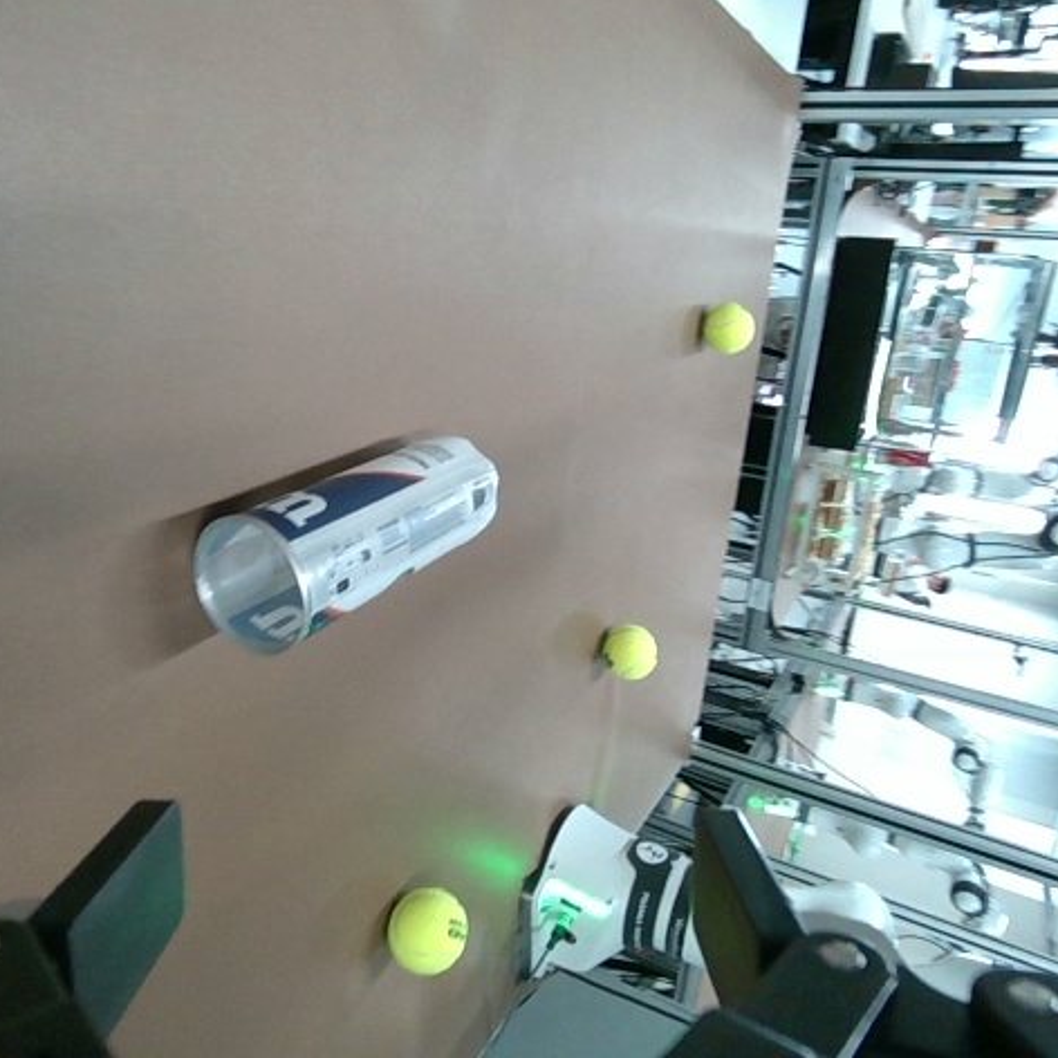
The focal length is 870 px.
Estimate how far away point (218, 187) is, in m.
0.416
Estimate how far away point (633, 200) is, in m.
0.873
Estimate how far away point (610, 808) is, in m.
1.291
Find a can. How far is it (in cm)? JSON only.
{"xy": [350, 545], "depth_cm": 45.8}
